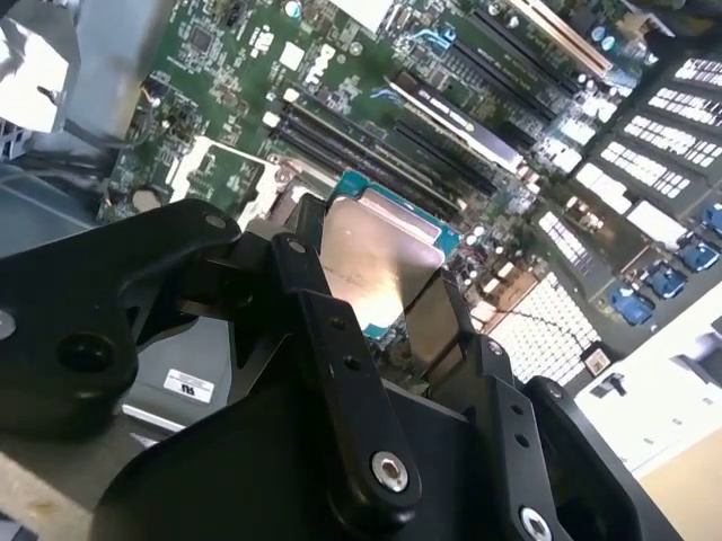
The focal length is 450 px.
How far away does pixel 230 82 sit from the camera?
0.297 metres

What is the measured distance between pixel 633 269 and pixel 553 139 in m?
0.118

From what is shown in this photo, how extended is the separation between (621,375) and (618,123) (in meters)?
0.181

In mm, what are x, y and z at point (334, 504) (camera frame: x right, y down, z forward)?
(-4, 32, 61)

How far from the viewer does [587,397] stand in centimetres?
24.0

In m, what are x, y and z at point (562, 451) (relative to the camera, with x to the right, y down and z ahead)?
(0.046, 0.041, 0.100)

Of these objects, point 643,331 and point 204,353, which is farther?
point 204,353

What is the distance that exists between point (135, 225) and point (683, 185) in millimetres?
268

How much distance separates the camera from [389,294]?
0.497 feet

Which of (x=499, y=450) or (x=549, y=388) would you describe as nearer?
(x=499, y=450)

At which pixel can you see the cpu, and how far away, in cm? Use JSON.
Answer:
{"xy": [378, 263], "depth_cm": 14.5}

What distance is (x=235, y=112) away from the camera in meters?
0.306

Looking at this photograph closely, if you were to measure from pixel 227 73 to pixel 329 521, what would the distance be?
0.298 metres

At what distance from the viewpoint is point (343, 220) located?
139 mm

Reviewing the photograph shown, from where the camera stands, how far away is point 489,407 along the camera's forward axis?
0.296 ft

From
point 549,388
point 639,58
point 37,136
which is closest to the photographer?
point 549,388

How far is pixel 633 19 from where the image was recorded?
270mm

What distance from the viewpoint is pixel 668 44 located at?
0.780 feet
